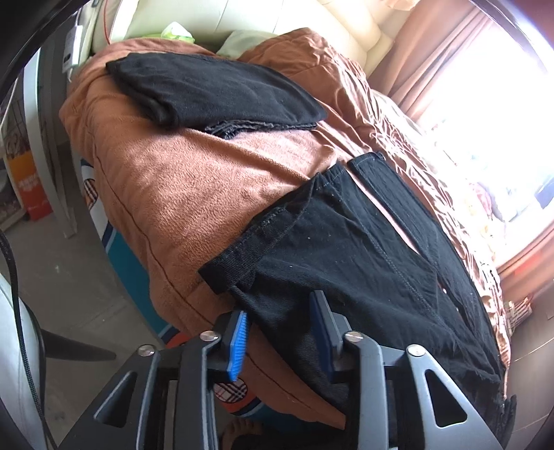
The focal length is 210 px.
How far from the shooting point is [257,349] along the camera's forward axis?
0.115 metres

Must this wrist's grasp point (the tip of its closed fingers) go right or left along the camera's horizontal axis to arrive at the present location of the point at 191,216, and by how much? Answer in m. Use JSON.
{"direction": "left", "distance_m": 0.053}

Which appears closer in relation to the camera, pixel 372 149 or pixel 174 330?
pixel 174 330

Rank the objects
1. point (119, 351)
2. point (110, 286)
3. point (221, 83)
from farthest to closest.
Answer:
point (110, 286)
point (119, 351)
point (221, 83)

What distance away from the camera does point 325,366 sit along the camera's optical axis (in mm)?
70

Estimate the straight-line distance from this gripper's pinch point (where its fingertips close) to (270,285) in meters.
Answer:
0.019

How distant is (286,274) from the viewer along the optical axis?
0.395 ft

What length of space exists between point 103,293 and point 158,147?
1026mm

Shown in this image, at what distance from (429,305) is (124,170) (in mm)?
340

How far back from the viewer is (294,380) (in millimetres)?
112

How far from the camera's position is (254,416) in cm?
22.8

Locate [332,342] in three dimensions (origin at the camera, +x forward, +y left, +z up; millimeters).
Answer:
(73, -21, -39)

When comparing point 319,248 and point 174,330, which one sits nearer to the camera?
point 319,248

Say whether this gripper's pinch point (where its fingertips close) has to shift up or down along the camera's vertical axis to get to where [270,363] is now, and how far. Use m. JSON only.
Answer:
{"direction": "down", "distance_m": 0.040}

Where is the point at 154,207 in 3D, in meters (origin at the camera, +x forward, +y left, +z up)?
(0.118, 0.079, 0.021)

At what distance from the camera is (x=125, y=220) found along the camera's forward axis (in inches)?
5.02

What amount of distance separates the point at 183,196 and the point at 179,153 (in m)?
0.043

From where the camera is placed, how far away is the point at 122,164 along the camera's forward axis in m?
0.121

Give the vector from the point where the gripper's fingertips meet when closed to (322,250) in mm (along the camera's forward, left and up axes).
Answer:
(28, -33, 27)

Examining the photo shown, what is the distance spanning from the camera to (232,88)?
206 millimetres

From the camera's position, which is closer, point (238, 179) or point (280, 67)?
point (238, 179)

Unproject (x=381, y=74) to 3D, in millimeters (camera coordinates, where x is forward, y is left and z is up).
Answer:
(1092, -764, 1230)

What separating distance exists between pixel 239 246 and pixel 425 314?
0.224 metres

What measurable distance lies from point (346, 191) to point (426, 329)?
17.8 centimetres

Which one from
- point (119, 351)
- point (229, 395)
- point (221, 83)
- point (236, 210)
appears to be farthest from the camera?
point (119, 351)

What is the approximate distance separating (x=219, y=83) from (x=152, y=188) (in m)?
0.168

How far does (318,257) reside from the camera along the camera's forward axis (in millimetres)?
152
